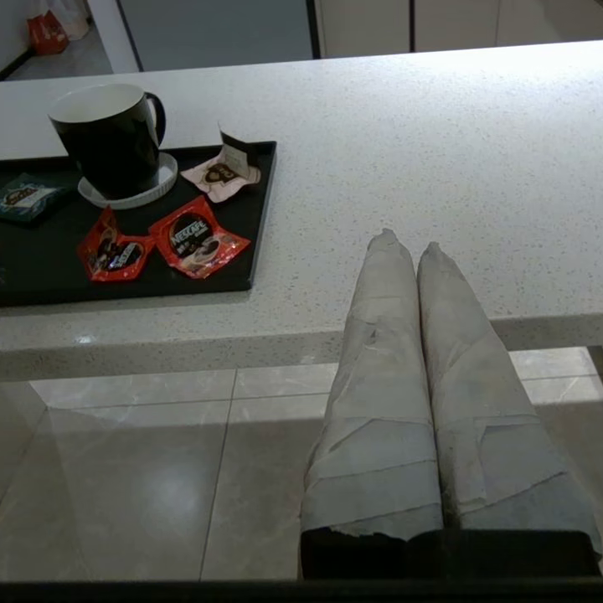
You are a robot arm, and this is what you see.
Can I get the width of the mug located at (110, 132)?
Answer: The mug located at (110, 132) measures 10.5 cm across.
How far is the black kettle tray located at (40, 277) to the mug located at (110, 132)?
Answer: The straight-line distance between the black kettle tray located at (40, 277) and the mug located at (110, 132) is 14.4 cm.
